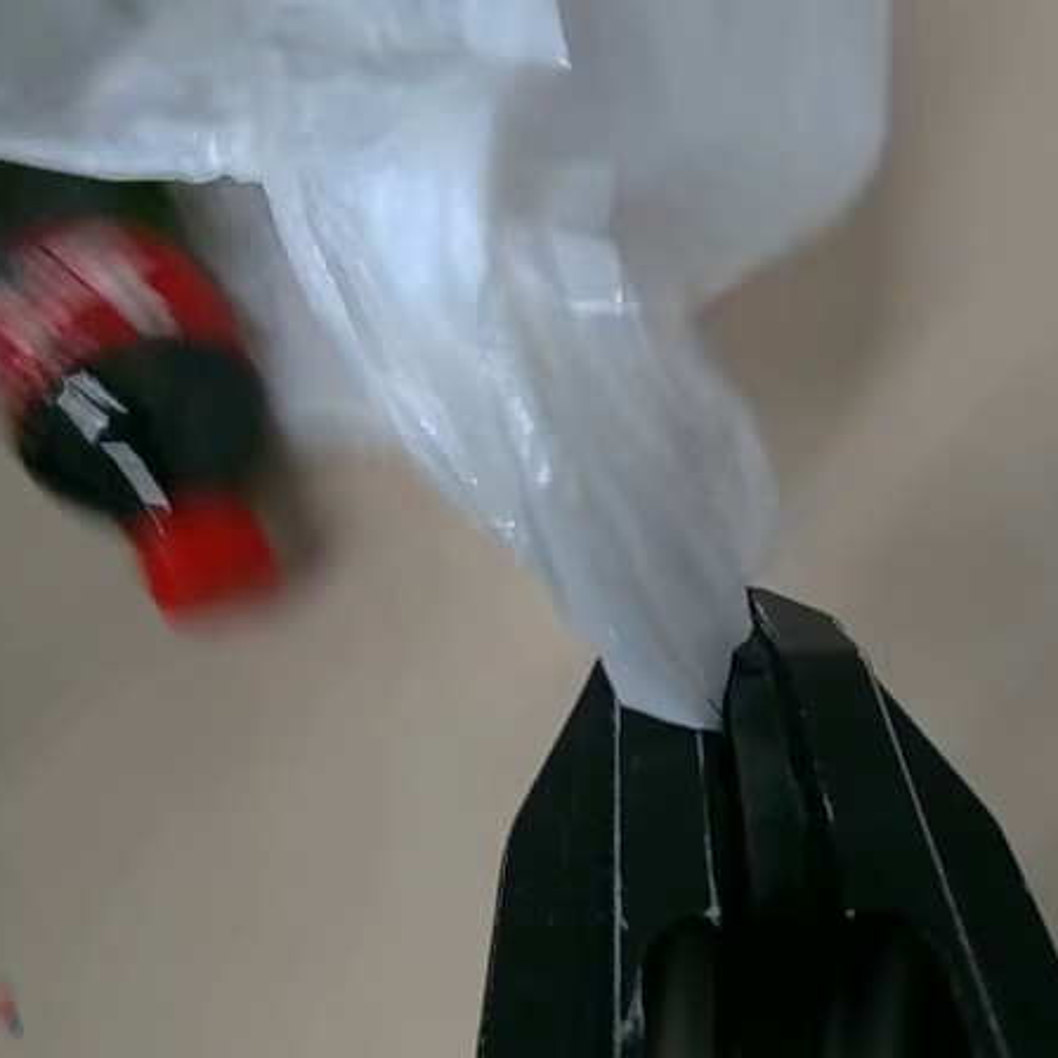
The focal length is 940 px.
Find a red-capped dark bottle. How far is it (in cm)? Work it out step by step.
Pixel: (112, 345)
Edges: (7, 419), (239, 331)
Span in pixels = sqrt((239 - 7)^2 + (419 - 331)^2) = 248 px
True span ≈ 5.4 cm
Depth = focal length * true span / span in pixels = 940 * 5.4 / 248 = 20.5 cm
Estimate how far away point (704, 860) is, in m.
0.06
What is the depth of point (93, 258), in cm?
20.6
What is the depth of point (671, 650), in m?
0.07
